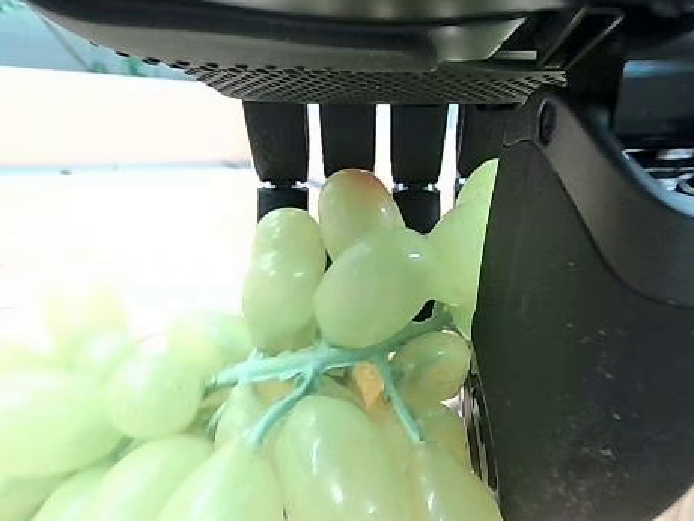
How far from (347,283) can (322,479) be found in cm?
3.5

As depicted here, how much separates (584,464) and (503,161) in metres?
0.046

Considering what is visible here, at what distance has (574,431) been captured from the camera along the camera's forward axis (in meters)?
0.063

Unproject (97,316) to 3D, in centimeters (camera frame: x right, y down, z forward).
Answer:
(-7.2, 1.6, 13.7)

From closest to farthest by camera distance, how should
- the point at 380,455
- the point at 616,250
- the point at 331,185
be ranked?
the point at 616,250 < the point at 380,455 < the point at 331,185

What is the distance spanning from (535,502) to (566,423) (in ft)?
0.063

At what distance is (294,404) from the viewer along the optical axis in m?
0.092

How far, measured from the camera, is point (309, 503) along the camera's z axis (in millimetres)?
79

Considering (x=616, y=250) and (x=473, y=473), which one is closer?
(x=616, y=250)

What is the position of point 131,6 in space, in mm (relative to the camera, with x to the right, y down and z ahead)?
(-25, -30, 54)

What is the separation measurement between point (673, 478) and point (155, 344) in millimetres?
100

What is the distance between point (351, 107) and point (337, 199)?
0.027 metres

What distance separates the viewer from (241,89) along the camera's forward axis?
0.087m

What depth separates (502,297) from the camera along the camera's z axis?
0.069m

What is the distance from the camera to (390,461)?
0.277ft

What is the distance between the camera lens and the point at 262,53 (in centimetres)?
6.1

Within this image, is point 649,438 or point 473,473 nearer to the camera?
point 649,438

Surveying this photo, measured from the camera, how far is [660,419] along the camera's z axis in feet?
0.192

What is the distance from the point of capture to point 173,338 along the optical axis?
10.7 cm

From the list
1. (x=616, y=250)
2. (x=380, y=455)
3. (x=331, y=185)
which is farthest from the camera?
(x=331, y=185)

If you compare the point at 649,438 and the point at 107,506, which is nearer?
the point at 649,438

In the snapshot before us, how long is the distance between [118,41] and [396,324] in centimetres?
6.5

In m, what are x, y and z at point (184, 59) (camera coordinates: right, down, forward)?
(-0.023, -0.028, 0.064)
